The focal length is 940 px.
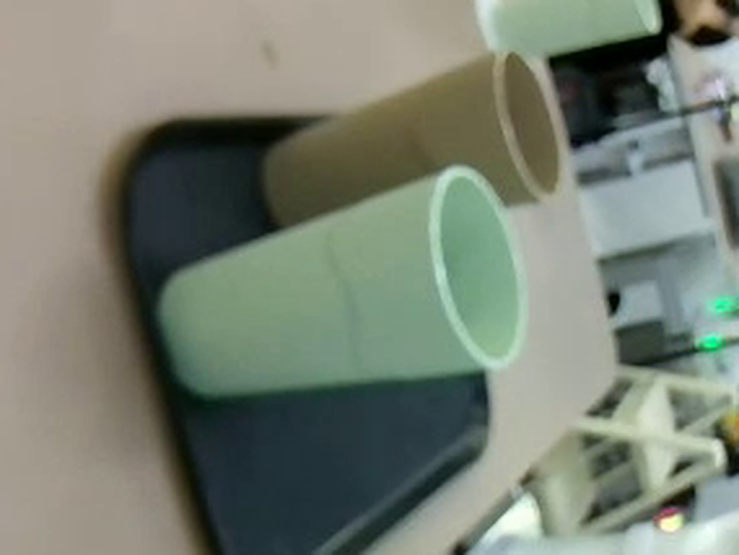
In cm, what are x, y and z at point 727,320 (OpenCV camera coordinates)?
(89.8, 10.1, 226.5)

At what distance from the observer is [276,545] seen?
0.49 m

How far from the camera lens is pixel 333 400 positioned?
1.840 feet

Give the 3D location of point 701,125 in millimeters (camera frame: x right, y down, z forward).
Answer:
(781, -368, 2136)

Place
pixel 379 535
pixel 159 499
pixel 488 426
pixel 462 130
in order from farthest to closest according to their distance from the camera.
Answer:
pixel 488 426 → pixel 379 535 → pixel 462 130 → pixel 159 499

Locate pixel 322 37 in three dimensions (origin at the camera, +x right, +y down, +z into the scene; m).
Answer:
(-0.034, -0.168, 0.648)

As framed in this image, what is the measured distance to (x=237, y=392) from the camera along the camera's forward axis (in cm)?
45.4

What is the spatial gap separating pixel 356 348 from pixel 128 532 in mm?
134

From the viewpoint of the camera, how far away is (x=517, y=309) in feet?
1.41

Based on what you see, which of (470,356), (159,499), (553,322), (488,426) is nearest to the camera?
(470,356)

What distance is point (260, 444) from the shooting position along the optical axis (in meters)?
0.50

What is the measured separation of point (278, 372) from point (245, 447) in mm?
78

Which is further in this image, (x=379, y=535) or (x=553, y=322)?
(x=553, y=322)

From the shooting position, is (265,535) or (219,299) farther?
(265,535)

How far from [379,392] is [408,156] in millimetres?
179

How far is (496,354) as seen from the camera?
1.335ft

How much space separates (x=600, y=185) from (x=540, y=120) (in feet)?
7.96

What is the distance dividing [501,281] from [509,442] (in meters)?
0.36

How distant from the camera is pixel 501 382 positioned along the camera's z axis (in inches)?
30.78

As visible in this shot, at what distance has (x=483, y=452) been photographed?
726 mm

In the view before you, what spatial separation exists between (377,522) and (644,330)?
201.1 centimetres

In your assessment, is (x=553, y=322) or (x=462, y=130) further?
(x=553, y=322)

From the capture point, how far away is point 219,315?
17.01 inches
